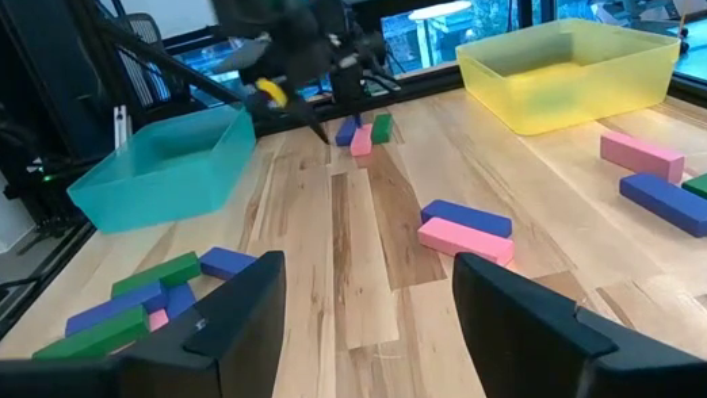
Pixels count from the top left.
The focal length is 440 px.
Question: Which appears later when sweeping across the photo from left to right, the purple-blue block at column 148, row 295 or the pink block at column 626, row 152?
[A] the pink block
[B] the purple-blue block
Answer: [A] the pink block

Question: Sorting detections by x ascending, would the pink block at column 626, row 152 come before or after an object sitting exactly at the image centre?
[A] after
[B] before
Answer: [A] after

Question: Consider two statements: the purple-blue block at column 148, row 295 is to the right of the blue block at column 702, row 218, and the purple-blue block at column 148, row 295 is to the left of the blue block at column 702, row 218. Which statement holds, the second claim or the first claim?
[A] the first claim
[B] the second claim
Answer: [B] the second claim

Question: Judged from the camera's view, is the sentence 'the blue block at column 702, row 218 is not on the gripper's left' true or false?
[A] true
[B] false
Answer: [A] true

